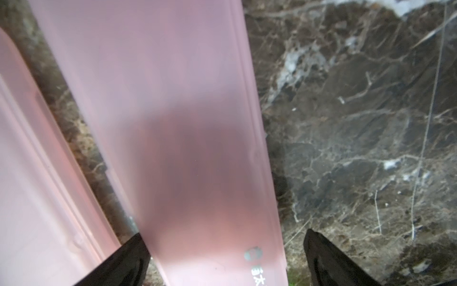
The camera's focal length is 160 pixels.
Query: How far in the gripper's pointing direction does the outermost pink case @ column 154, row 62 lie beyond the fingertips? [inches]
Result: 1
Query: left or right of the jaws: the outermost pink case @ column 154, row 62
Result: left
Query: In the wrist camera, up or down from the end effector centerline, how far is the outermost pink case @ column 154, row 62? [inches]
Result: up by 3
